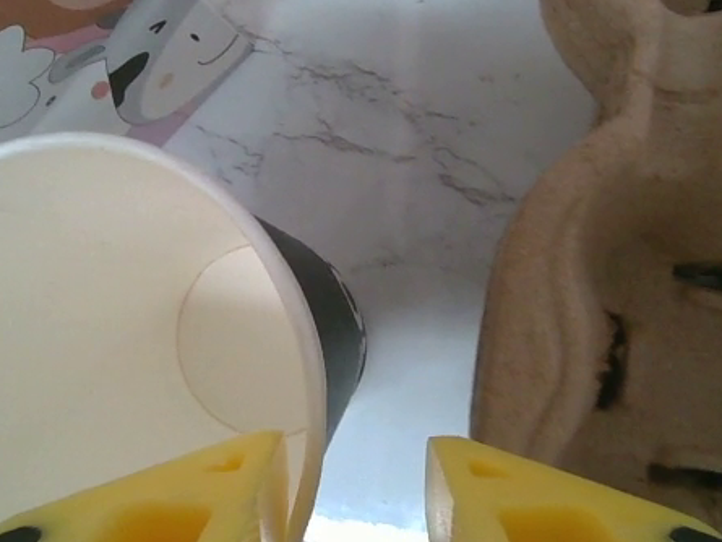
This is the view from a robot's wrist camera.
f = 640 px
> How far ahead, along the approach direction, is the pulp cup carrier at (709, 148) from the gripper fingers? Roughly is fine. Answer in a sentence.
The approach depth from the fingertips to the pulp cup carrier at (709, 148) is about 4 centimetres.
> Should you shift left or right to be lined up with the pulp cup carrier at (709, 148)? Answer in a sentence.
With the gripper as reference, the pulp cup carrier at (709, 148) sits to the right.
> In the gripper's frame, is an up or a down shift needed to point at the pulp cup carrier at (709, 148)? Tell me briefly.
Go up.
